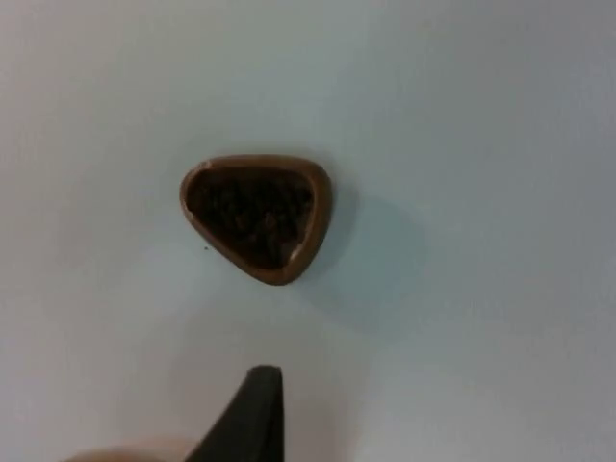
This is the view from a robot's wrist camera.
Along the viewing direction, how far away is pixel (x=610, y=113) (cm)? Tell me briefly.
32.5 centimeters.
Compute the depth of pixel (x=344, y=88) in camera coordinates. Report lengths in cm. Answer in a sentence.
That's 35.5 centimeters.
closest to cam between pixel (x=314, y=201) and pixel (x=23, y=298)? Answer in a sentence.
The nearer one is pixel (x=314, y=201).
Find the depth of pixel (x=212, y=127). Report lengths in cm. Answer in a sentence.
It's roughly 37.1 centimeters from the lens.
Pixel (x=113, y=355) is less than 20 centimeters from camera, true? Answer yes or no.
no
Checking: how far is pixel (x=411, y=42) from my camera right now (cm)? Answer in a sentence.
Pixel (x=411, y=42) sits about 34.8 centimeters away.
